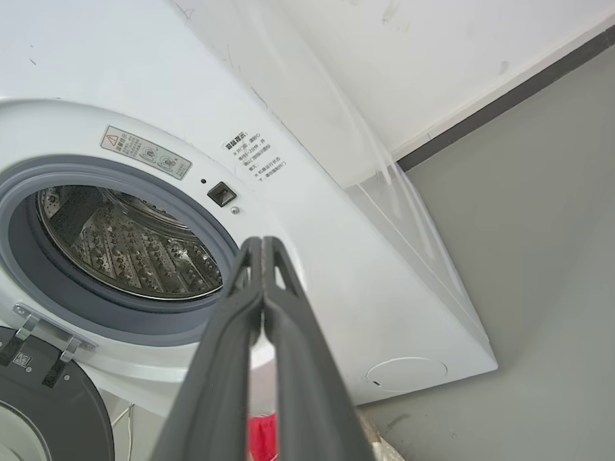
1. How much further from the lens than pixel (289, 181) is pixel (607, 212)? Use centimeters.
approximately 28.0 centimetres
2. Ranking pixel (371, 322) and pixel (273, 9) by distance from the camera, which comes out farther?
pixel (273, 9)
3. How far do you reckon pixel (607, 212) is from pixel (564, 448)? Use centimeters.
approximately 36.7 centimetres
4. I need the actual distance from pixel (529, 75) to pixel (371, 322), not the on-screen one. Use centimeters.
approximately 72.6 centimetres
5. I'd like the distance from the camera to pixel (538, 372). Use centimeters.
approximately 50.2 centimetres
